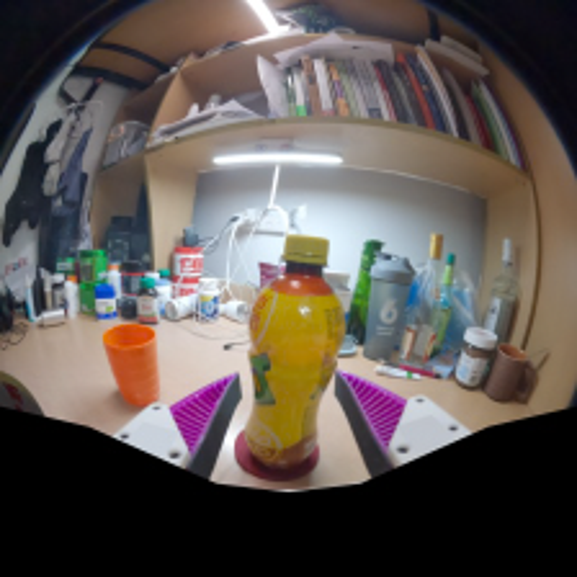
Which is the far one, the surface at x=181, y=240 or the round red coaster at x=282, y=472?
Depth comparison of the surface at x=181, y=240 and the round red coaster at x=282, y=472: the farther is the surface at x=181, y=240.
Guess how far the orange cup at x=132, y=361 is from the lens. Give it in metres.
From the look of it, the orange cup at x=132, y=361 is 0.191 m from the camera.
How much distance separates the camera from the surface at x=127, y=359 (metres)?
The surface at x=127, y=359 has a depth from the camera of 0.186 m.
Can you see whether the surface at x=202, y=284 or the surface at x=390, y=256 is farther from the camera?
Between the surface at x=202, y=284 and the surface at x=390, y=256, the more distant from the lens is the surface at x=202, y=284.
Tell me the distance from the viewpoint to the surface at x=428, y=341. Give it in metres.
From the look of it, the surface at x=428, y=341 is 0.386 m from the camera.
